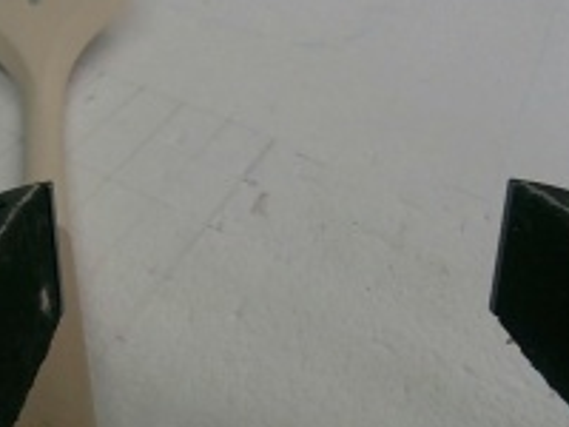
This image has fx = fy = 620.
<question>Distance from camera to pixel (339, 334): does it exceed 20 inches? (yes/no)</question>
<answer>No.</answer>
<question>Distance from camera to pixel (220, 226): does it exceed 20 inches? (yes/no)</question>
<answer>No.</answer>
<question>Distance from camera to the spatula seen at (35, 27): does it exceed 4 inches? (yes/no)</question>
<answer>Yes.</answer>
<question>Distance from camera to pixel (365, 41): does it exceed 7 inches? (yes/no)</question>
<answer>Yes.</answer>
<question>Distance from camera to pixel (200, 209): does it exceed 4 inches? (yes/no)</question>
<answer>Yes.</answer>
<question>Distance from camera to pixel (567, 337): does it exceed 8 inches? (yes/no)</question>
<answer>No.</answer>
